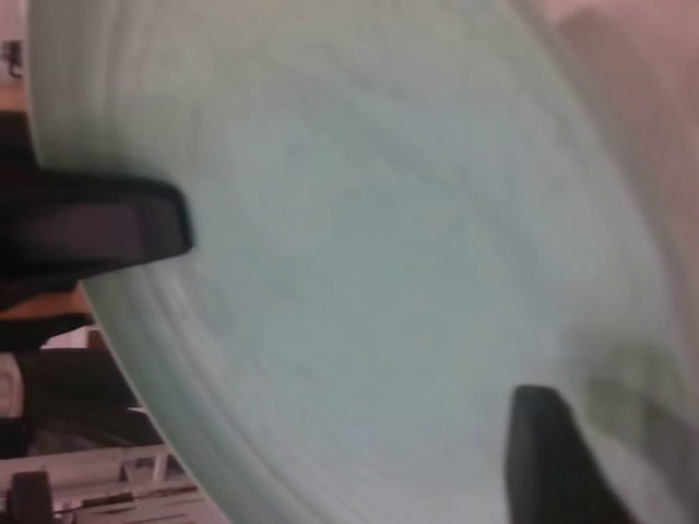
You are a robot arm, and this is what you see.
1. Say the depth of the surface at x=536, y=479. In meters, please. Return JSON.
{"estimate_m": 0.092}
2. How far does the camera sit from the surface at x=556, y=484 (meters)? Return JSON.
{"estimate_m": 0.090}
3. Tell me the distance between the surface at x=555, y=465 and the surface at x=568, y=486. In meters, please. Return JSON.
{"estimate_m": 0.005}
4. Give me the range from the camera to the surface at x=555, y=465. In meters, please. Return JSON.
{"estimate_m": 0.095}
